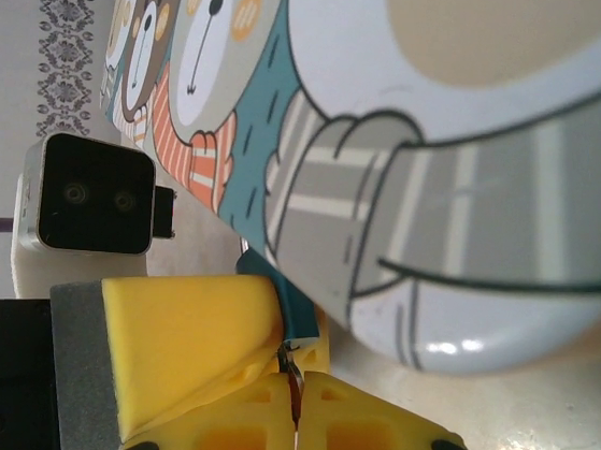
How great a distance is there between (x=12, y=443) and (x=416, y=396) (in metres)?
0.117

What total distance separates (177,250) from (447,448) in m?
0.313

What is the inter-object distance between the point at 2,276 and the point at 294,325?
2.107 feet

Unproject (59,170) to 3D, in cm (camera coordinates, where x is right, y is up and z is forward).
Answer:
(-8.3, 1.9, 14.3)

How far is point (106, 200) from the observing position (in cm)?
15.5

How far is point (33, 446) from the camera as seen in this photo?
0.362 feet

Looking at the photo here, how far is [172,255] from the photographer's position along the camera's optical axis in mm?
364

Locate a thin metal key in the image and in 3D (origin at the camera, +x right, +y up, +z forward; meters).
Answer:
(291, 383), at (-0.002, -0.032, 0.083)

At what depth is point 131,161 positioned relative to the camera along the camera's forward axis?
163mm

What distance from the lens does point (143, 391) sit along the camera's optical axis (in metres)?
0.081

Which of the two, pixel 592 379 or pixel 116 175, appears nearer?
pixel 592 379

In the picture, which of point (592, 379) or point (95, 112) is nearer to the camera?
point (592, 379)

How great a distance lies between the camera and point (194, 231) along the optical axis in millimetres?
316

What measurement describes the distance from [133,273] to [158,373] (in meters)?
0.094

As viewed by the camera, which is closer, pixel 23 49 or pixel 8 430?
pixel 8 430

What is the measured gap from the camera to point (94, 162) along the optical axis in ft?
0.500

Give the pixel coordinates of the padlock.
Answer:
(291, 295)

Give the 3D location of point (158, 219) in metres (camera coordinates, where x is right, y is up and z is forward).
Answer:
(-0.060, 0.002, 0.178)

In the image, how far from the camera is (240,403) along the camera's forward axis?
0.075 m
